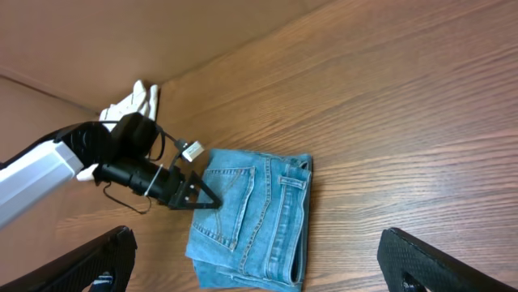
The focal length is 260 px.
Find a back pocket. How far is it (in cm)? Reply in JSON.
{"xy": [216, 222], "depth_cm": 46.7}
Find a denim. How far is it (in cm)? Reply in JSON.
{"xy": [247, 246], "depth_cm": 41.5}
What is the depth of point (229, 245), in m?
0.438
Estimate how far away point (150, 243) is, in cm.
60.8
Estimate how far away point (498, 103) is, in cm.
35.0
